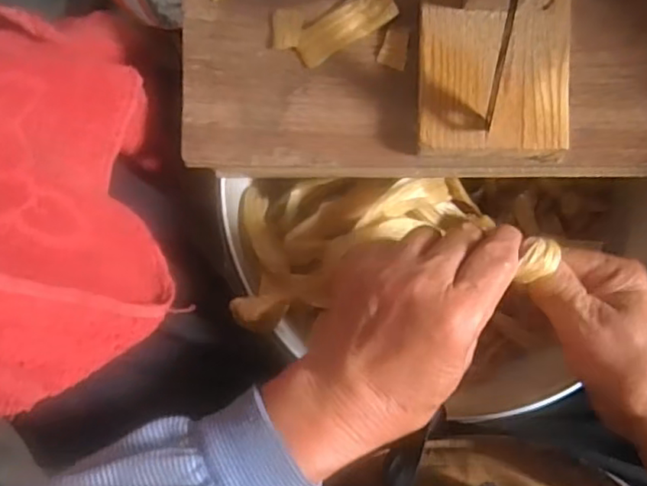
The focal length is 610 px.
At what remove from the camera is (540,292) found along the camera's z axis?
0.989 ft

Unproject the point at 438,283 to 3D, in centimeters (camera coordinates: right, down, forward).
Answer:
(5.2, 1.8, 27.3)

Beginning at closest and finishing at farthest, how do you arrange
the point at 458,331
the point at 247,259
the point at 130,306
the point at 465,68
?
1. the point at 458,331
2. the point at 130,306
3. the point at 465,68
4. the point at 247,259

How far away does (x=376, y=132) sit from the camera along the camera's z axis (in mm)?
375

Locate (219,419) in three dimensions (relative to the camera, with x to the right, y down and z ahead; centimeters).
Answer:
(-4.8, 8.3, 29.3)

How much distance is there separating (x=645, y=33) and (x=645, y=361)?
0.218m

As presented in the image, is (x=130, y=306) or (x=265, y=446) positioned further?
(x=130, y=306)

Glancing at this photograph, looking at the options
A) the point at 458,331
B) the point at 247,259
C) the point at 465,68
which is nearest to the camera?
the point at 458,331

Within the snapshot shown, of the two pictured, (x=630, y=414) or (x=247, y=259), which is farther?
(x=247, y=259)

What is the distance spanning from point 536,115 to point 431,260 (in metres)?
0.131

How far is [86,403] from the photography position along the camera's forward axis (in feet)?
1.102

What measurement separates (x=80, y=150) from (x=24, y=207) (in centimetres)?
5.0

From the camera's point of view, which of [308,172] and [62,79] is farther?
[308,172]

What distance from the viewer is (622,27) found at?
368 millimetres

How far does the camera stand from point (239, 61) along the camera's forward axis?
1.255ft

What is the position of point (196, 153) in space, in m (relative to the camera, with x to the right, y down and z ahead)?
(-0.074, -0.054, 0.377)

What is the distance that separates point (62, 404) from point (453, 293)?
21.0 cm

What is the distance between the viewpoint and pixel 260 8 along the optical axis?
385 millimetres

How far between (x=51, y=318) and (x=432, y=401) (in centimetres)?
18.5

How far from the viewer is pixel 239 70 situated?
38.2cm

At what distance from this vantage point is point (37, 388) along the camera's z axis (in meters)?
0.317

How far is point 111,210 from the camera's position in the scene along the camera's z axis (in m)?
0.327
